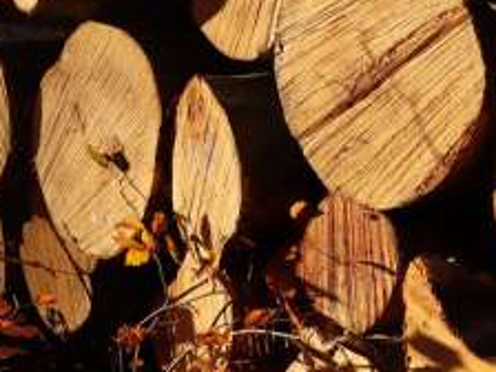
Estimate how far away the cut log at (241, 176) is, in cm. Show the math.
Edge pixels: (218, 75), (218, 257)
Actual size ≈ 36.1 cm
Size in the image = 257 - 75 = 182 px
Focal length ≈ 1030 px
Distance = focal length · actual size / size in the image = 1030 · 36.1 / 182 = 204.3 cm
